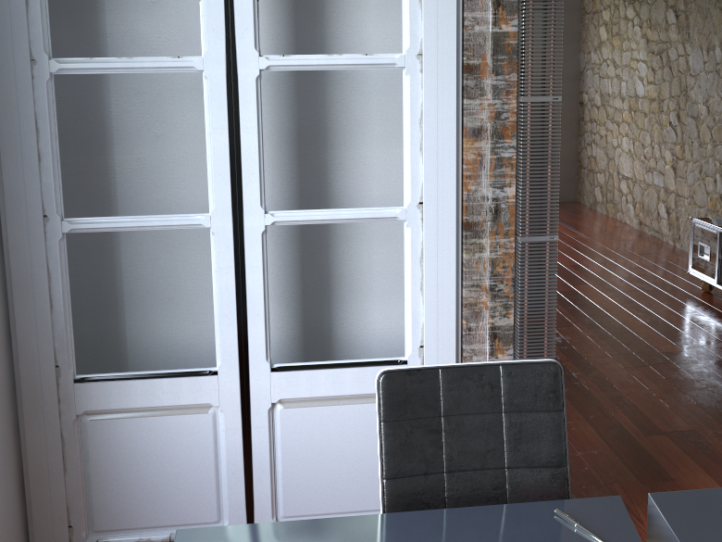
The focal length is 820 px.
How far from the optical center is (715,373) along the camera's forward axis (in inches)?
166

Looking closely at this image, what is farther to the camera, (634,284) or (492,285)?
(634,284)

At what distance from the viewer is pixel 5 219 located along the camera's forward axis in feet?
7.28

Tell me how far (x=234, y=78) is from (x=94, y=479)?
122cm

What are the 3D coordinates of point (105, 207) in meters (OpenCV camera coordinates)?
(-0.80, -0.20, 2.59)

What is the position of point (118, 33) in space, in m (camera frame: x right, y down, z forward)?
(-0.74, -0.72, 2.46)

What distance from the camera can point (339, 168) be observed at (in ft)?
8.64

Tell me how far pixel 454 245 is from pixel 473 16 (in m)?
0.65

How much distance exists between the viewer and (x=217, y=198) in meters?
2.26

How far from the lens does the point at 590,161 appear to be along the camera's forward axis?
28.7 ft

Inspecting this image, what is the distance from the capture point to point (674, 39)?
673 cm

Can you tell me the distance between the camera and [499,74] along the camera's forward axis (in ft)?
7.38

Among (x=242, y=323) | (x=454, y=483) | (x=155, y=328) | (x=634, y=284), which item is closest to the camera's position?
(x=454, y=483)

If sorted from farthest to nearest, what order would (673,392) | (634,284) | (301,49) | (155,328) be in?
(634,284) > (673,392) > (155,328) > (301,49)

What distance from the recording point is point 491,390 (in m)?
1.88

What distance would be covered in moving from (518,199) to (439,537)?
1028mm

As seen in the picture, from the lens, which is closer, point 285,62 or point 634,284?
point 285,62

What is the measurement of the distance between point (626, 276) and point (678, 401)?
228 centimetres

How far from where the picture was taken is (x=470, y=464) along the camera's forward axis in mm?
1874

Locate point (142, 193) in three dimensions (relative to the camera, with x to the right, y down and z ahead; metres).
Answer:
(-0.69, -0.25, 2.59)

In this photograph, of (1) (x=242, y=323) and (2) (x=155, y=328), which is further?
(2) (x=155, y=328)

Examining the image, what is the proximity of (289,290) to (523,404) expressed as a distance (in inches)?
41.6

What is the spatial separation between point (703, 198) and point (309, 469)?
505 cm
